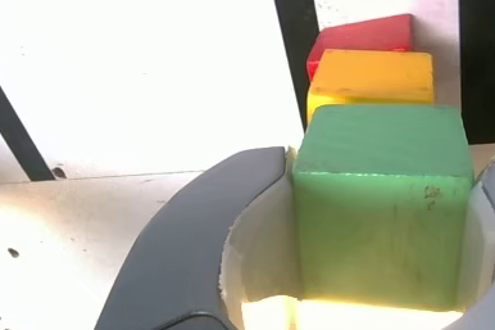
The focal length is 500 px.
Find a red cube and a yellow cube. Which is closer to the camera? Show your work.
Red cube: pixel (378, 34), depth: about 20.7 cm
Yellow cube: pixel (350, 77), depth: about 17.0 cm
Comparison: 17.0 < 20.7
Answer: yellow cube
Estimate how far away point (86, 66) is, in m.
0.265
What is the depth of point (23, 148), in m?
0.310
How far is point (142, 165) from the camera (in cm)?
29.9
